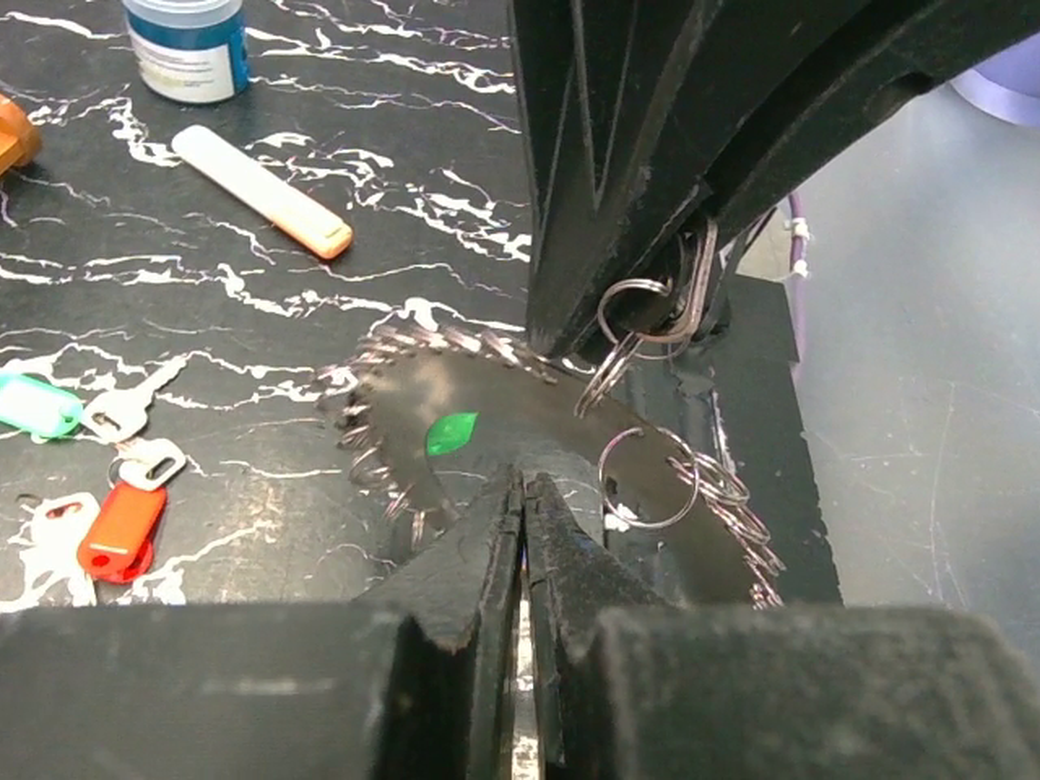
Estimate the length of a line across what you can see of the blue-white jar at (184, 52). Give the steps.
Actual size ≈ 6.0 cm
Opposite edges: (135, 52), (244, 52)
Size in pixels = 244 - 135 = 109 px
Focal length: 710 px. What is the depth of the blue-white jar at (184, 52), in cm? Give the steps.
Depth = focal length · actual size / size in pixels = 710 · 6.0 / 109 = 39.1 cm
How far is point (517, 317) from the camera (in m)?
0.404
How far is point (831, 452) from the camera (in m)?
0.406
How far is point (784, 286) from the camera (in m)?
0.469
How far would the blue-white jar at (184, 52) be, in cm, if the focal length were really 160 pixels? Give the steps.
Depth = focal length · actual size / size in pixels = 160 · 6.0 / 109 = 8.8 cm
